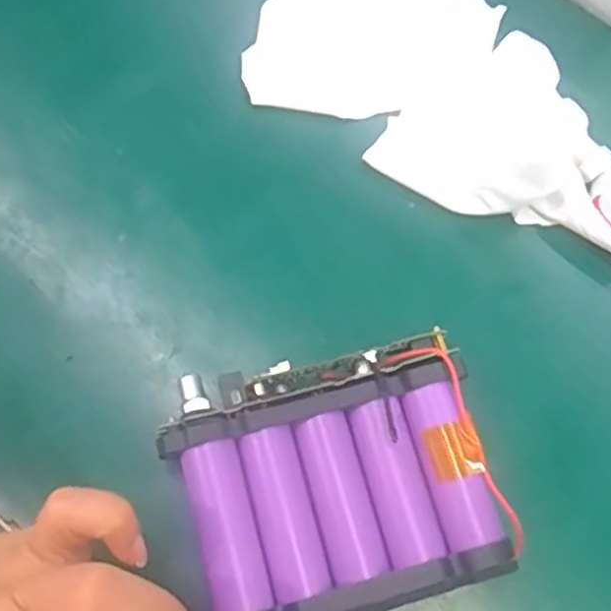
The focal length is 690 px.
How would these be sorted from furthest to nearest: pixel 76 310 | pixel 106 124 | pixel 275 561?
pixel 106 124 > pixel 76 310 > pixel 275 561

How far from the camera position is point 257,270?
0.301 metres

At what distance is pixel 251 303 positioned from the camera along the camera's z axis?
296 millimetres

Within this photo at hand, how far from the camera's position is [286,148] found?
323 millimetres

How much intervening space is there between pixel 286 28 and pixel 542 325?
0.184m

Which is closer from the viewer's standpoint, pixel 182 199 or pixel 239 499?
pixel 239 499

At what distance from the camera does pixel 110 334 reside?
28.7 cm

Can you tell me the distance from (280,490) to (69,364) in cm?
10.4

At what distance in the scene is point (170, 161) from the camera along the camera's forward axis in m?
0.318

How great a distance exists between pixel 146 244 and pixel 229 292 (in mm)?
44

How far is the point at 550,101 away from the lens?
1.007 ft

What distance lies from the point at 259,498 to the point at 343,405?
0.046 m

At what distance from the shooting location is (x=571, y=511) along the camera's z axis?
27.5 cm

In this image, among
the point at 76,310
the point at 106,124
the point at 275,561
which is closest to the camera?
the point at 275,561

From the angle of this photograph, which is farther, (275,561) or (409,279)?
(409,279)

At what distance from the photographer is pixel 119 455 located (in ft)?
0.891

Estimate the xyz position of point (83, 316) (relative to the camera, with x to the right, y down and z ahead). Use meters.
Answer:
(-0.095, 0.005, 0.290)

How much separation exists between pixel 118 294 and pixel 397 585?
161mm

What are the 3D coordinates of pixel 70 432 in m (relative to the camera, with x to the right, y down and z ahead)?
(-0.094, 0.051, 0.273)

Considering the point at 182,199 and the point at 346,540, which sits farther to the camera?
the point at 182,199

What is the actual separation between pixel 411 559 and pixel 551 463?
0.077 metres

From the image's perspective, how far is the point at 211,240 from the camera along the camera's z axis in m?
0.306

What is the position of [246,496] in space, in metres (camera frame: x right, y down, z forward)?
(-0.021, 0.069, 0.249)
